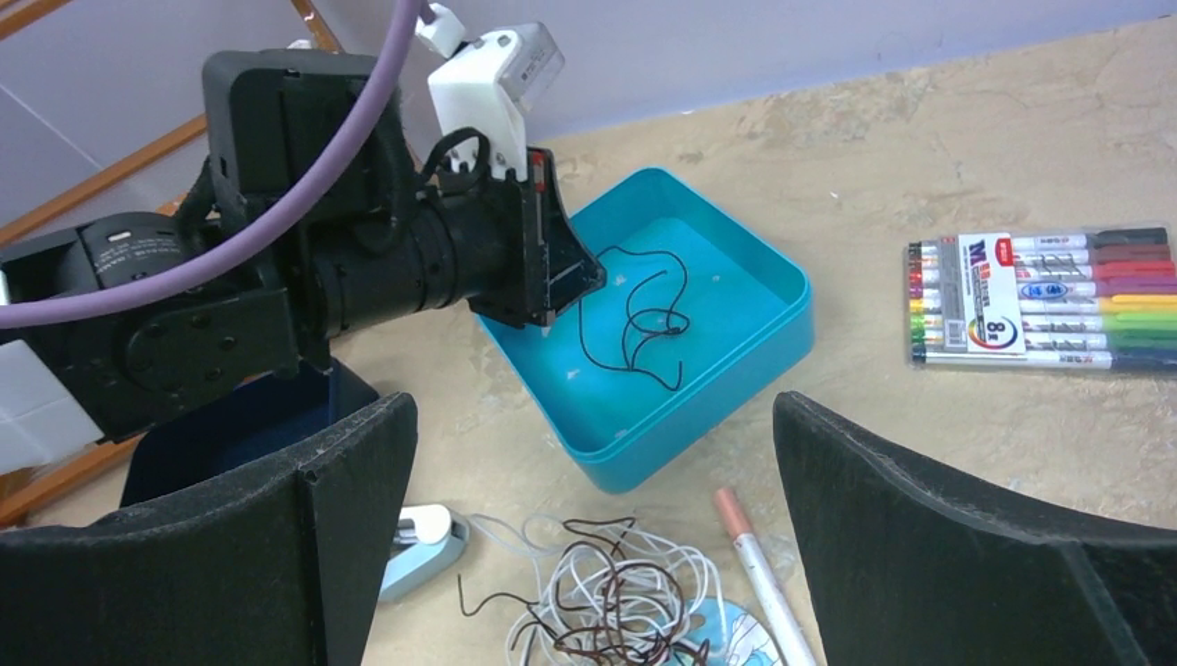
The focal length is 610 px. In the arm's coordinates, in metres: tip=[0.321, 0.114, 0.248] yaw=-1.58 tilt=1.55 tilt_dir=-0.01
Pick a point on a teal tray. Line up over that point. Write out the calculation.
Teal tray: pixel (725, 257)
Going straight down, the gripper lands at: (736, 620)
Gap right in the image: about 0.030 m
Gap up in the image: about 0.258 m
Image right, in the arm's axes = (cos(yaw), sin(yaw)) = (cos(-1.58), sin(-1.58)) = (-0.009, -1.000)
Image up, in the arm's axes = (-sin(yaw), cos(yaw)) = (1.000, -0.009)
Move = gap right * image right + gap up * image up = 0.030 * (-0.009, -1.000) + 0.258 * (1.000, -0.009) = (0.258, -0.032) m
Target = tip + move = (0.321, 0.114) + (0.258, -0.032) = (0.579, 0.082) m
Length of the move = sqrt(0.258^2 + (-0.032)^2) = 0.260 m
Lined up already (within 0.02 m)? 0.260 >= 0.02, so no
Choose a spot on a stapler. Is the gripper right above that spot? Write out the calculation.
Stapler: pixel (430, 540)
Going straight down, the gripper lands at: (736, 620)
Gap right in the image: about -0.183 m
Gap up in the image: about 0.055 m
Image right, in the arm's axes = (cos(yaw), sin(yaw)) = (cos(-1.58), sin(-1.58)) = (-0.009, -1.000)
Image up, in the arm's axes = (-sin(yaw), cos(yaw)) = (1.000, -0.009)
Move = gap right * image right + gap up * image up = -0.183 * (-0.009, -1.000) + 0.055 * (1.000, -0.009) = (0.057, 0.183) m
Target = tip + move = (0.321, 0.114) + (0.057, 0.183) = (0.378, 0.297) m
Length of the move = sqrt(0.057^2 + 0.183^2) = 0.192 m
Lined up (within 0.02 m)? 0.192 >= 0.02, so no
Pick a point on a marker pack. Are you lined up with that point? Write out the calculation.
Marker pack: pixel (1056, 299)
Going straight down, the gripper lands at: (736, 620)
Gap right in the image: about 0.218 m
Gap up in the image: about 0.159 m
Image right, in the arm's axes = (cos(yaw), sin(yaw)) = (cos(-1.58), sin(-1.58)) = (-0.009, -1.000)
Image up, in the arm's axes = (-sin(yaw), cos(yaw)) = (1.000, -0.009)
Move = gap right * image right + gap up * image up = 0.218 * (-0.009, -1.000) + 0.159 * (1.000, -0.009) = (0.157, -0.219) m
Target = tip + move = (0.321, 0.114) + (0.157, -0.219) = (0.478, -0.105) m
Length of the move = sqrt(0.157^2 + (-0.219)^2) = 0.269 m
Lined up (within 0.02 m)? 0.269 >= 0.02, so no
